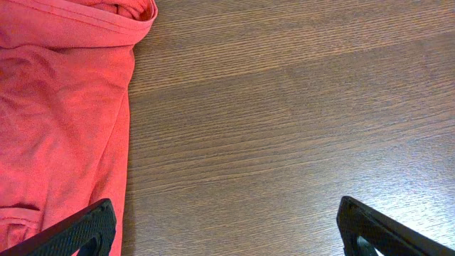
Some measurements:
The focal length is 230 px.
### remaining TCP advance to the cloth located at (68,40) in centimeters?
15.4cm or so.

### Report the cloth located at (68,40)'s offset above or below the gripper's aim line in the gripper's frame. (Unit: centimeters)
Offset is 5.3cm up.

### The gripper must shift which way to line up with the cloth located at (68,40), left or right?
Looks like left.

